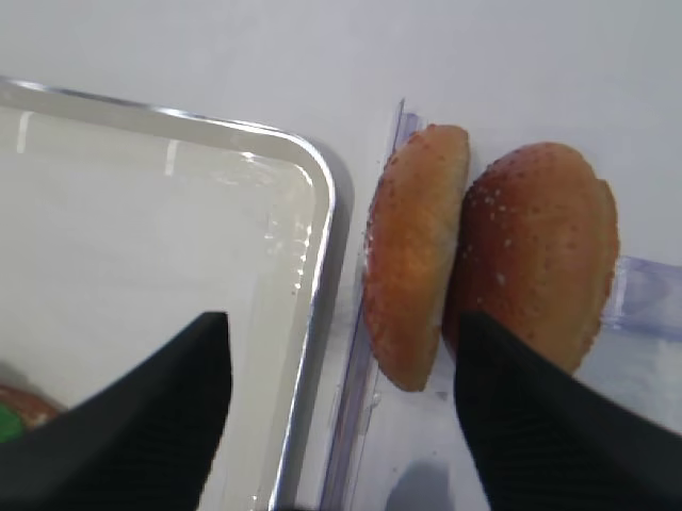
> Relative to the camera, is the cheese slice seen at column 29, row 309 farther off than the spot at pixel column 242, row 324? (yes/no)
I don't see a cheese slice.
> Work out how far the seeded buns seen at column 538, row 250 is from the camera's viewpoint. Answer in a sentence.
By my estimate, the seeded buns seen at column 538, row 250 are 14.7 centimeters from the camera.
